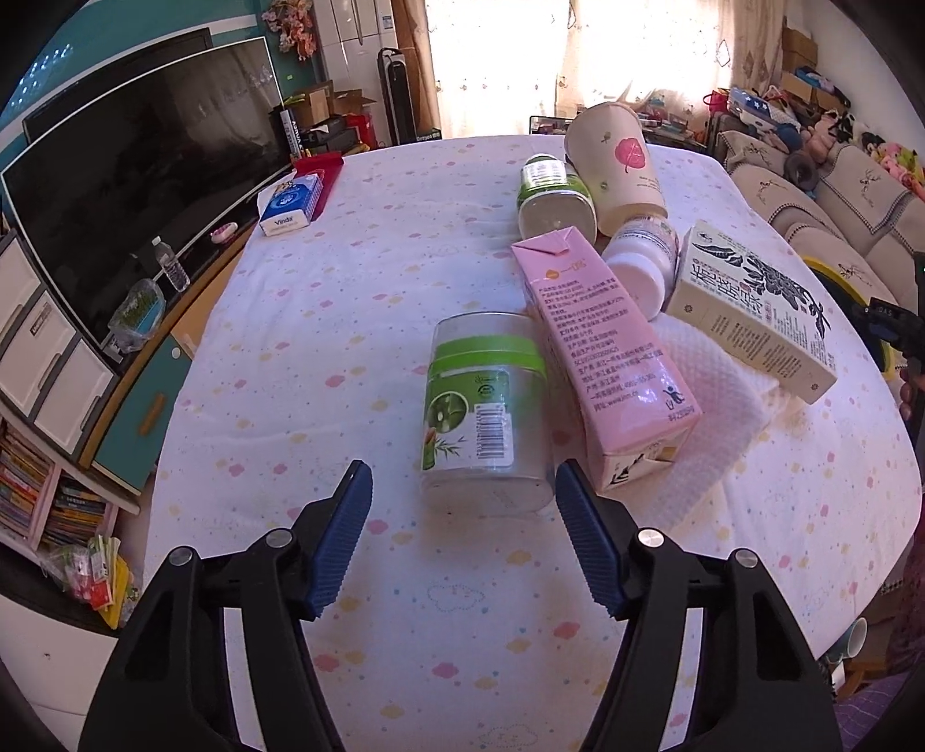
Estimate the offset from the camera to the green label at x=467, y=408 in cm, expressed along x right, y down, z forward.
(0.3, 0.9, 11.9)
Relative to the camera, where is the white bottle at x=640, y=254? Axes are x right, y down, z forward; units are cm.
(9.9, -6.9, 16.8)
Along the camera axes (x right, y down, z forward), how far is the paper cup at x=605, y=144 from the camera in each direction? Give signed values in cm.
(9.8, -15.9, 18.7)
